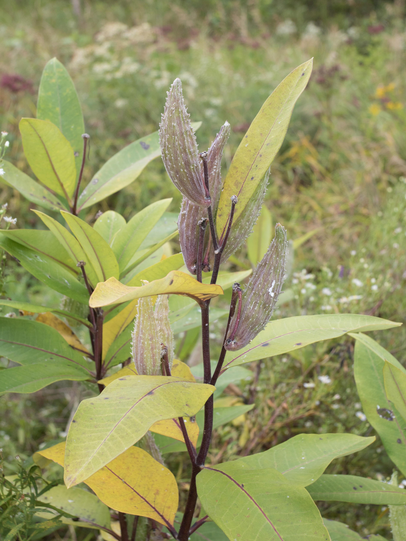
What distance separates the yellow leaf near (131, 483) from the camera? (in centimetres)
45.9 cm.

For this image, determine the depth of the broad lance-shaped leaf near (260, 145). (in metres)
0.406 m.

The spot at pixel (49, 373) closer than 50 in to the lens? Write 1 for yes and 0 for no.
1

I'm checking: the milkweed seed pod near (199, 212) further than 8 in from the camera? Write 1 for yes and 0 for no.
1

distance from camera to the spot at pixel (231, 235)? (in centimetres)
41.7 cm.

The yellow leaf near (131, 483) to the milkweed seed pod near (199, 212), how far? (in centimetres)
20.2 cm.

